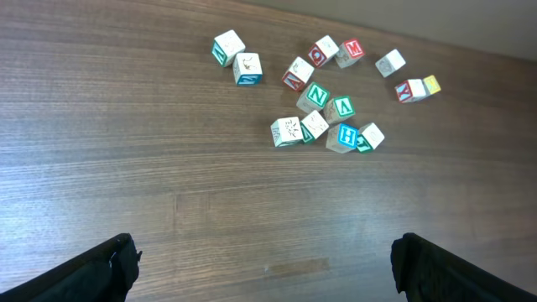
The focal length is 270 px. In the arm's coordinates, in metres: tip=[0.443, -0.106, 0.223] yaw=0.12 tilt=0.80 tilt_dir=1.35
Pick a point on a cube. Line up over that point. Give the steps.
Cube: at (228, 45)
Going straight down, the gripper lands at: (199, 235)
Offset right in the picture ≈ 0.014 m
Offset up in the picture ≈ 0.231 m
Picture right, in the arm's axes = (cos(yaw), sin(yaw)) = (cos(0.12), sin(0.12)) = (0.993, 0.120)
Picture up, in the arm's axes = (-sin(yaw), cos(yaw)) = (-0.120, 0.993)
Move = offset right × picture right + offset up × picture up = 0.014 × (0.993, 0.120) + 0.231 × (-0.120, 0.993) = (-0.014, 0.231) m
Goal = tip + move = (0.443, -0.106) + (-0.014, 0.231) = (0.429, 0.125) m
Length of the move = √((-0.014)² + 0.231²) = 0.231 m
Lined up before moving (within 0.02 m)? 0.231 ≥ 0.02, so no
